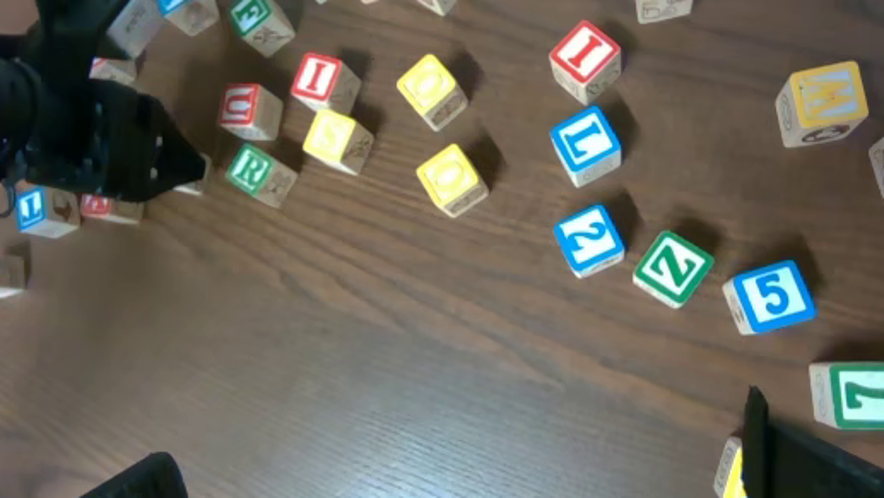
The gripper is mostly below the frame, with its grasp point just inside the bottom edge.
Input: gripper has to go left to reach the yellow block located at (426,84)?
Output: Yes.
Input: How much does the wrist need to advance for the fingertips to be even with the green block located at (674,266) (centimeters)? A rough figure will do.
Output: About 19 cm.
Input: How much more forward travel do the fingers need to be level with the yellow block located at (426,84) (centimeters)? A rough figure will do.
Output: The yellow block located at (426,84) is 29 cm ahead.
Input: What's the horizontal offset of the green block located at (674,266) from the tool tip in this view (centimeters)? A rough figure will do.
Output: About 12 cm to the right, I think.
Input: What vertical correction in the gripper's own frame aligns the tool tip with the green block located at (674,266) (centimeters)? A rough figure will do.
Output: The TCP, moving up or down in the gripper frame to center on the green block located at (674,266), needs to go 4 cm down.
